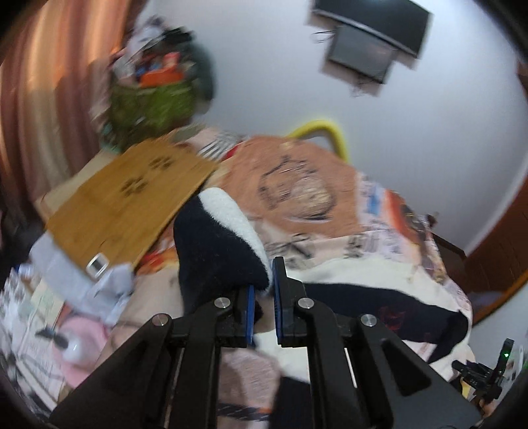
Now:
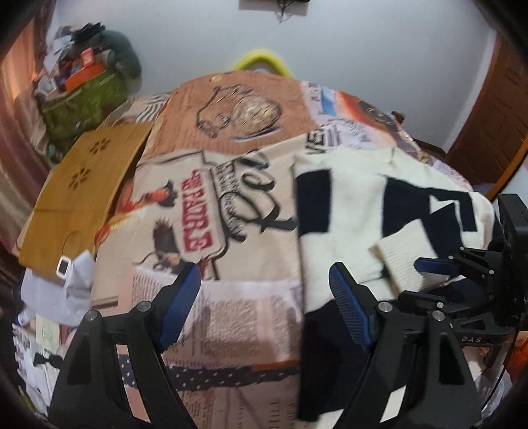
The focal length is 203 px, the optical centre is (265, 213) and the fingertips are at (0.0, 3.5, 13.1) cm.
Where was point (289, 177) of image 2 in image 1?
[324, 278]
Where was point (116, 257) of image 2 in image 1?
[167, 293]
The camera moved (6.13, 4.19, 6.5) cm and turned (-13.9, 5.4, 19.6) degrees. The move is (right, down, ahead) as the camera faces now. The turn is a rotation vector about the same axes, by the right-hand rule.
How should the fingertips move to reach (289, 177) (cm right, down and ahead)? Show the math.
Match in image 1: (324, 278)
Lens distortion: too large to triangulate
Depth ≈ 32.3 cm
Right of the camera = (x - centre x) × depth / focal length = (289 - 265) × 32.3 / 203 = 3.8 cm
Down from the camera = (y - centre y) × depth / focal length = (177 - 213) × 32.3 / 203 = -5.7 cm
From the fingertips = (right, down, depth) - fingertips = (3.8, -5.7, 32.3) - (0.0, 3.5, 13.1) = (3.8, -9.2, 19.2) cm
Would the fingertips close on that exact spot? no
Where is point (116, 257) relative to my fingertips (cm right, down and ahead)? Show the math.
Match in image 1: (167, 293)
Lens distortion: too large to triangulate
Depth ≈ 20.6 cm
Right of the camera ≈ -19.1 cm
Down from the camera ≈ 5.7 cm
From the fingertips = (right, down, depth) - fingertips = (-19.1, 5.7, 20.6) - (0.0, 3.5, 13.1) = (-19.1, 2.2, 7.5) cm
Would the fingertips close on that exact spot? no
